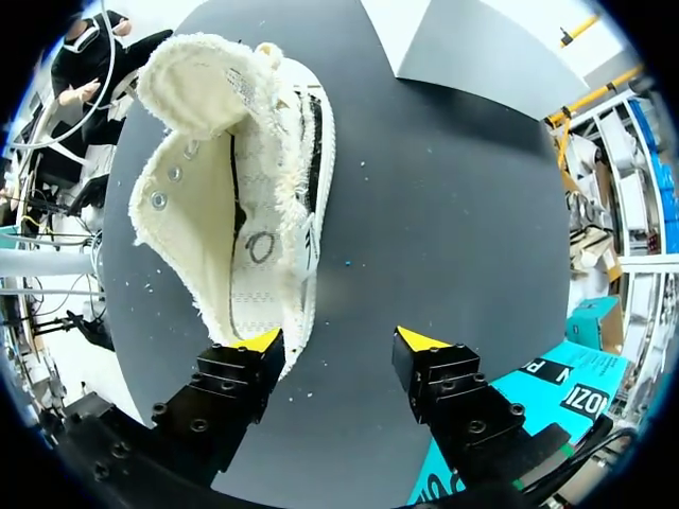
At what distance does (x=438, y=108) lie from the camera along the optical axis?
20.0 cm

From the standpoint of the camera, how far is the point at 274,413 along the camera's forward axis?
172 mm

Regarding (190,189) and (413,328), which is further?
(413,328)

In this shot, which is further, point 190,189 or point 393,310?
point 393,310

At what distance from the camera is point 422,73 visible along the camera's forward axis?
0.185 m

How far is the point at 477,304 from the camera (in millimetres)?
195

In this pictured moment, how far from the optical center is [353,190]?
187 mm

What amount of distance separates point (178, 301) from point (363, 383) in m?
0.190

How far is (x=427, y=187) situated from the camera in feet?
0.638

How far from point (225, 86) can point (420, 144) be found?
0.182m

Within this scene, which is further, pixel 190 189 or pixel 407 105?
pixel 407 105

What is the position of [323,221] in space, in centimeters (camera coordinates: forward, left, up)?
(18.4, 1.4, 2.5)

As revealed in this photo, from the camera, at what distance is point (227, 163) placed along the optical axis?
6.21 inches

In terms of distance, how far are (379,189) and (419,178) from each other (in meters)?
0.043

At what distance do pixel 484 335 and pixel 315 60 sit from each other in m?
0.362

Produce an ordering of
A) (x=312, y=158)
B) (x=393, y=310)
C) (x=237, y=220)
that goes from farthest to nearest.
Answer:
(x=393, y=310), (x=237, y=220), (x=312, y=158)

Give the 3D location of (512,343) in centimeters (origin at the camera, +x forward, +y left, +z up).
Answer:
(19.9, -21.3, -11.3)

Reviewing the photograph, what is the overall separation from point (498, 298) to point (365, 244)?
0.535ft

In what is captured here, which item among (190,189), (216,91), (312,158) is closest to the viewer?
(216,91)

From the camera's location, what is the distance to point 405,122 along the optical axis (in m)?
0.195

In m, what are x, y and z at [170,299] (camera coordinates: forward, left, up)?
(0.167, 0.164, -0.046)

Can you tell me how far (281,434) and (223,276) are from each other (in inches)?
6.97

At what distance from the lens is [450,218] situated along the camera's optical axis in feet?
0.642
